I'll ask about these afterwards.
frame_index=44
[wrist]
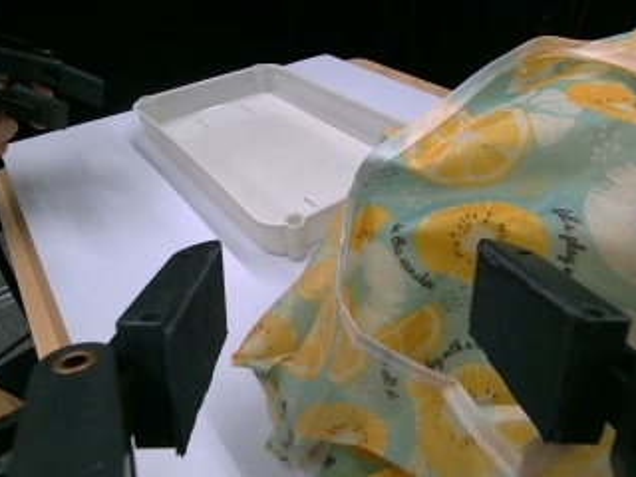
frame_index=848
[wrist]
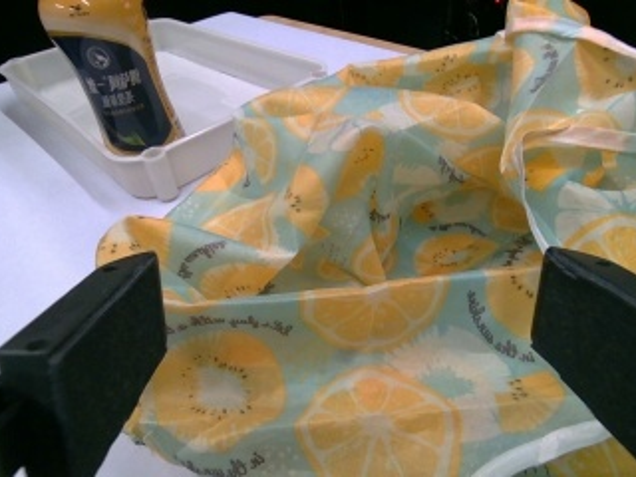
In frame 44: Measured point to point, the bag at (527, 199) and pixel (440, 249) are 4 cm apart.
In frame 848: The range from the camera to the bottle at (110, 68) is 27 cm.
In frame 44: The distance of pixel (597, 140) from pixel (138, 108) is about 49 cm.
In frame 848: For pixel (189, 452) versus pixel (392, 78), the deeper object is pixel (392, 78).
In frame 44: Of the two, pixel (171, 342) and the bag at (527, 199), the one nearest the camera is pixel (171, 342).
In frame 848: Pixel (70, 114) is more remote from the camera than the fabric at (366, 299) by 29 cm.
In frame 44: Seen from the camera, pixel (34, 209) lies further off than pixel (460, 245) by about 25 cm.
